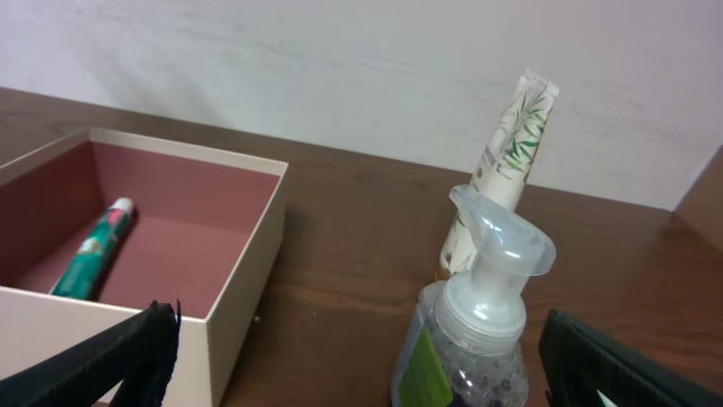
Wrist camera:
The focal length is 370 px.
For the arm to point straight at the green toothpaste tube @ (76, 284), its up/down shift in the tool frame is 3.9in down.
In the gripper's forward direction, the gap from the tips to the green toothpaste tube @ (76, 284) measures 5.9in.
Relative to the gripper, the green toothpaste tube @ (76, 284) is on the left.
